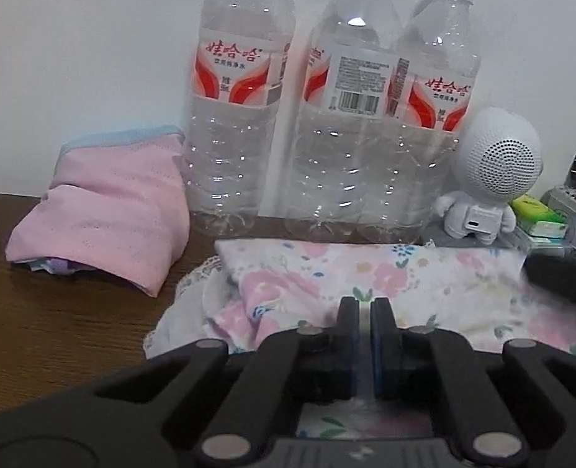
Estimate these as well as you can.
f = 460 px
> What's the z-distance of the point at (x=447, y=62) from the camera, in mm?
313
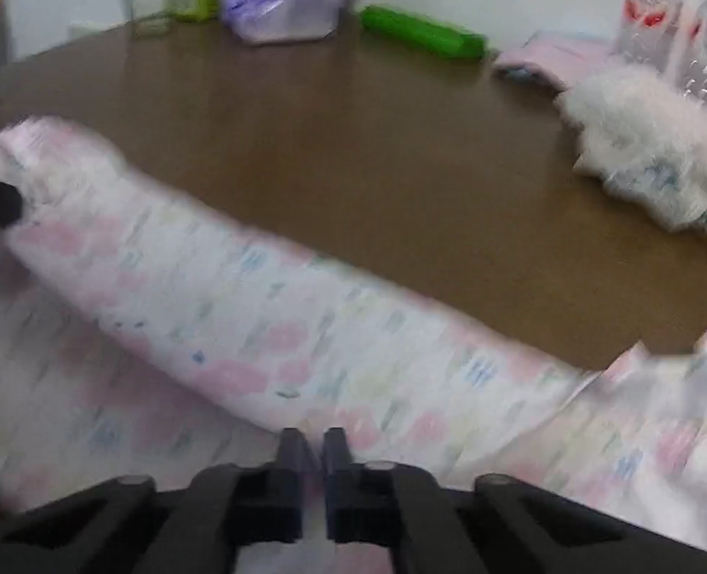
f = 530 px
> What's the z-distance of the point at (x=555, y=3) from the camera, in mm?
561
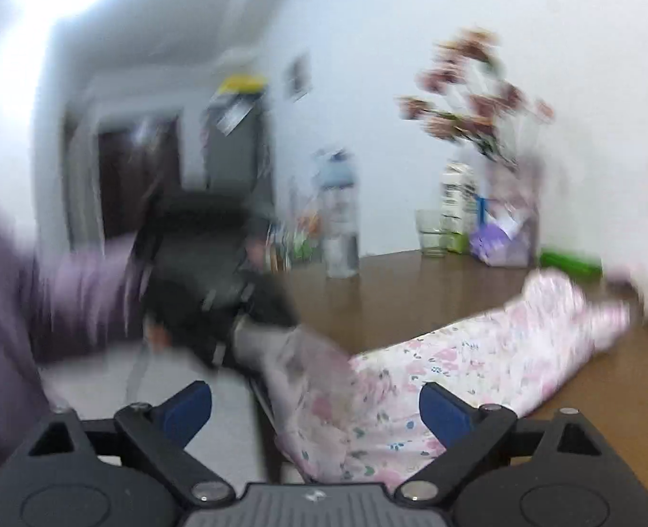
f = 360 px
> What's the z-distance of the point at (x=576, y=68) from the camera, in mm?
613
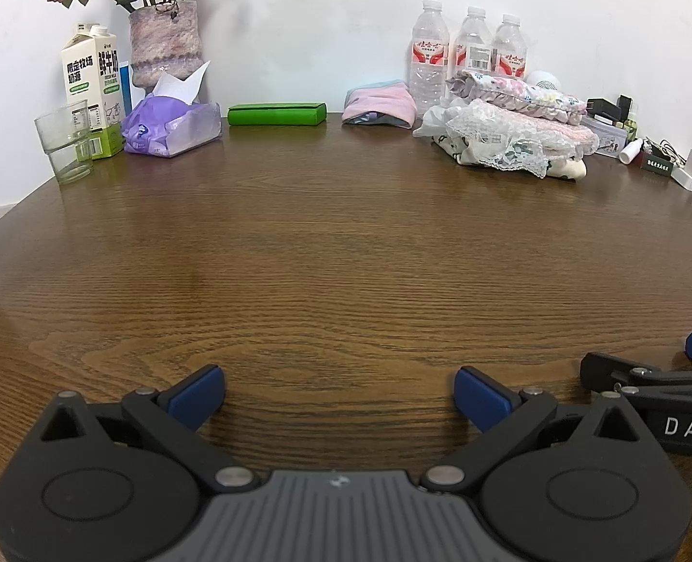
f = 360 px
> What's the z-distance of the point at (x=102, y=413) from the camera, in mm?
76
